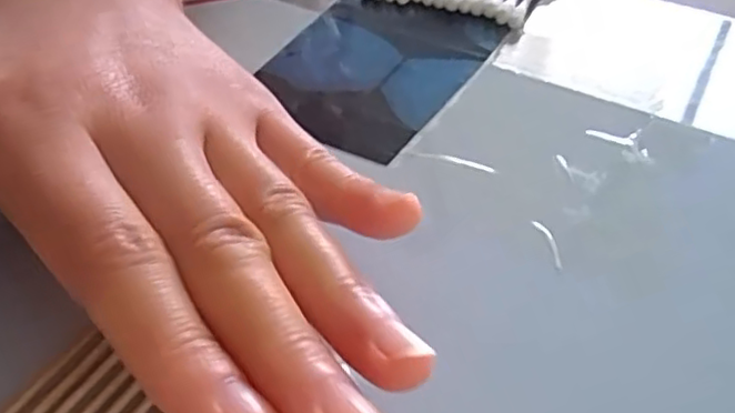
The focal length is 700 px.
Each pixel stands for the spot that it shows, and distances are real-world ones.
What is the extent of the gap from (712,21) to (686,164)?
8.3 centimetres

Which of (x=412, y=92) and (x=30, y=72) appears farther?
(x=412, y=92)

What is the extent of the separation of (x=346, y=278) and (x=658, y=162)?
3.91 inches

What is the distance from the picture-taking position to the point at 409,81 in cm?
22.2

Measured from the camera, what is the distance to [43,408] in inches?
5.75

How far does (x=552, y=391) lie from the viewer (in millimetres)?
153

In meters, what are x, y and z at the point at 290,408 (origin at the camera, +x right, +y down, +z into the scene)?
(-0.013, 0.034, 0.113)

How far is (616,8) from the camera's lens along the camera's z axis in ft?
0.861

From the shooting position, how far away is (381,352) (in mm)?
120

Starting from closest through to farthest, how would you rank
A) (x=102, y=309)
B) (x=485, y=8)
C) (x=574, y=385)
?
(x=102, y=309), (x=574, y=385), (x=485, y=8)

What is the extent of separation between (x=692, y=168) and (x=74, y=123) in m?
0.150

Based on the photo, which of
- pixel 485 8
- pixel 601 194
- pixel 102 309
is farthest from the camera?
pixel 485 8

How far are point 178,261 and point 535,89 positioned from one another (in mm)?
130

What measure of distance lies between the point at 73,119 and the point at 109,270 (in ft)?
0.131

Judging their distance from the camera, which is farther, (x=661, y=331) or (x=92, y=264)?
(x=661, y=331)

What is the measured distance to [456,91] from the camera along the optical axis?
0.217 meters

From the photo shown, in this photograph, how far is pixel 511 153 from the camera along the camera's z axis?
19.7 cm

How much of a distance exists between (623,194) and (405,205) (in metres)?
0.067

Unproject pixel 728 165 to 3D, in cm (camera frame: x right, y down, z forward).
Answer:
(9.5, -1.0, 18.2)

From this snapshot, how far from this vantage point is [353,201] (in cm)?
15.3

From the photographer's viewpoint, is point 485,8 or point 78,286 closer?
point 78,286

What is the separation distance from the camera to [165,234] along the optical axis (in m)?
0.135

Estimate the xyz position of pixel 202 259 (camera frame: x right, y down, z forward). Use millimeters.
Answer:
(-31, 10, 132)
